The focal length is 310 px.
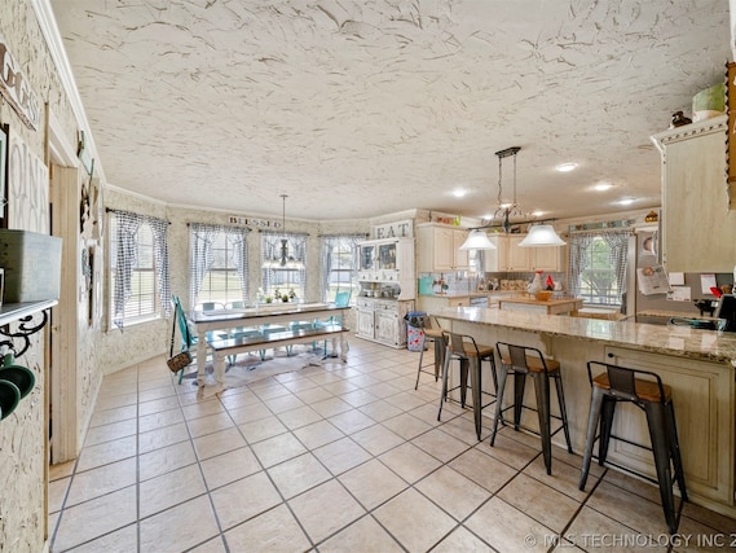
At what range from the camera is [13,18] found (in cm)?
113

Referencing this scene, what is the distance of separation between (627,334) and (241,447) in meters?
3.00

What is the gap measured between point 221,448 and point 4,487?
1550 millimetres

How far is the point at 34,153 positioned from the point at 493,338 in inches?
131

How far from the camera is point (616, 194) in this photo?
4.74 m

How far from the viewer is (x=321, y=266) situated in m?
6.89

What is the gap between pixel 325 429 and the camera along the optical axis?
2.78m

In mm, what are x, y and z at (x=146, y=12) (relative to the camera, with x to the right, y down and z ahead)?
(-987, -1173, 1366)

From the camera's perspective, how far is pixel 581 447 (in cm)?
244

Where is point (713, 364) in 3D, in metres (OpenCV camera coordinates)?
(2.02, 0.52, 1.90)

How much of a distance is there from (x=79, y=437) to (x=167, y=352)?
9.60 feet

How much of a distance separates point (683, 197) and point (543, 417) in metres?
1.61

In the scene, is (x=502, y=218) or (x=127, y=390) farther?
(x=502, y=218)

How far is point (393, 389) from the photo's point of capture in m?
3.73

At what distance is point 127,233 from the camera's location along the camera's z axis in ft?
14.3

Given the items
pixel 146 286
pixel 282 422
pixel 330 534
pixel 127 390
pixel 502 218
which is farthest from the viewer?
pixel 502 218

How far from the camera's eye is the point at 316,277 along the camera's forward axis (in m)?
6.97

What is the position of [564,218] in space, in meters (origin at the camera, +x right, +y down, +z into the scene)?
(4.03, -1.20, 6.58)

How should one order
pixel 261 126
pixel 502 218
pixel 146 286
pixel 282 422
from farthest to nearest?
1. pixel 502 218
2. pixel 146 286
3. pixel 282 422
4. pixel 261 126

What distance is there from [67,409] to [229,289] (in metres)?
3.77

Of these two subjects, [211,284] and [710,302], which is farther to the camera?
[211,284]

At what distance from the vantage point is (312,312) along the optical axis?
15.1ft

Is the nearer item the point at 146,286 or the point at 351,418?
the point at 351,418
